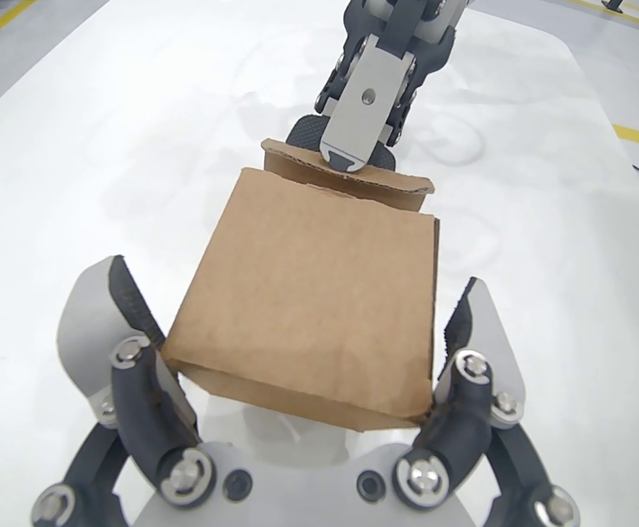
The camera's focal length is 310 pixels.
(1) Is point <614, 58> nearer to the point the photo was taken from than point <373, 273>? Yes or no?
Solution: No.
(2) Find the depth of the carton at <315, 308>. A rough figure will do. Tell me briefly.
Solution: The carton at <315, 308> appears at a camera distance of 10 cm.
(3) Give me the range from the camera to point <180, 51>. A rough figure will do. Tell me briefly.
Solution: Point <180, 51> has a depth from the camera of 30 cm.
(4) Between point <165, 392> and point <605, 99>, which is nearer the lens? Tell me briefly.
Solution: Between point <605, 99> and point <165, 392>, the one more in the foreground is point <165, 392>.
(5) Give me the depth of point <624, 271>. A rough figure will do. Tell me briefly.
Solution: Point <624, 271> lies at roughly 23 cm from the camera.
